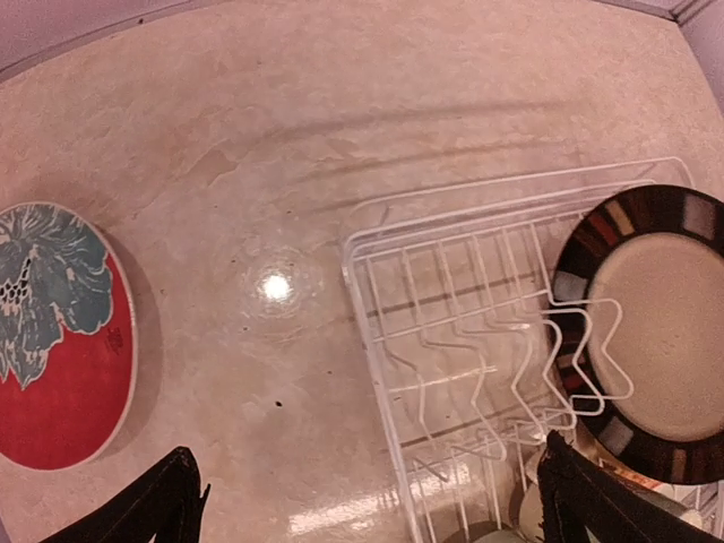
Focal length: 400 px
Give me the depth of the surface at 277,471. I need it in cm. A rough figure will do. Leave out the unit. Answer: 29
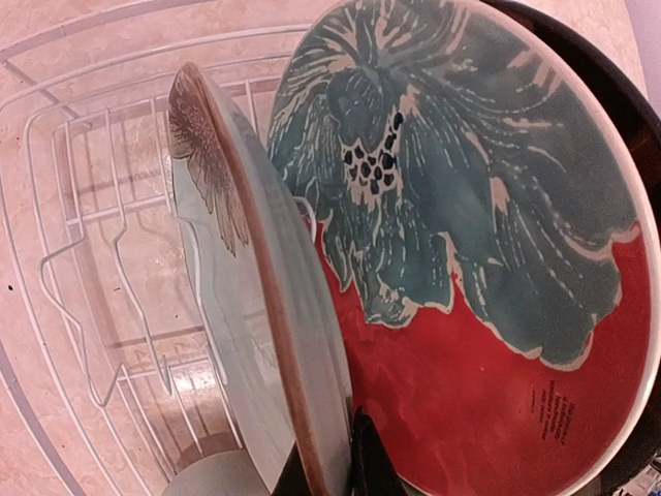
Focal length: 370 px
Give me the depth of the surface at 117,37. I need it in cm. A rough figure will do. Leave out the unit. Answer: 19
